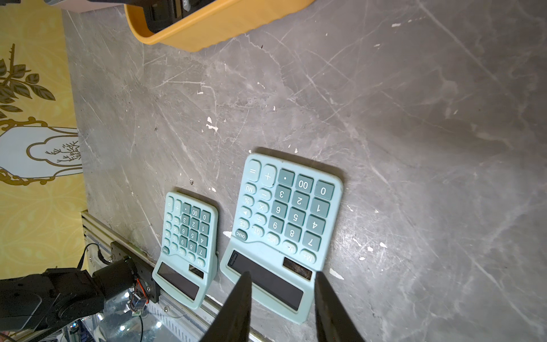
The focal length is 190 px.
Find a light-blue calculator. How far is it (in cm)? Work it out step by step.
Pixel: (289, 198)
Opposite edges: (262, 304), (297, 164)
Size in pixels = √((297 − 262)² + (304 − 164)²) = 144 px
Physical size ≈ 14.9 cm
Distance from the camera = focal length × physical size / size in pixels = 190 × 14.9 / 144 = 19.7 cm
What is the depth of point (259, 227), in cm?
22.8
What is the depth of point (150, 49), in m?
0.324
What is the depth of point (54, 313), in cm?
31.3
